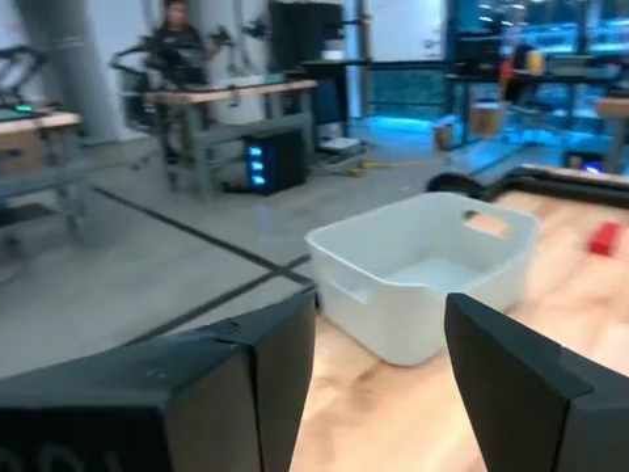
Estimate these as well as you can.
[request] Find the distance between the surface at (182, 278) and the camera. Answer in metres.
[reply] 2.277 m
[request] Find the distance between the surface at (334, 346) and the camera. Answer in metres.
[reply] 0.376 m
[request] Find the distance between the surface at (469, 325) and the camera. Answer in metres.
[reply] 0.086 m
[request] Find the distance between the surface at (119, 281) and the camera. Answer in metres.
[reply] 2.336 m
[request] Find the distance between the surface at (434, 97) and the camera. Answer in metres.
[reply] 4.626 m
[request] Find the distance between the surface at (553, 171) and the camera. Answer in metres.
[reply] 0.793 m
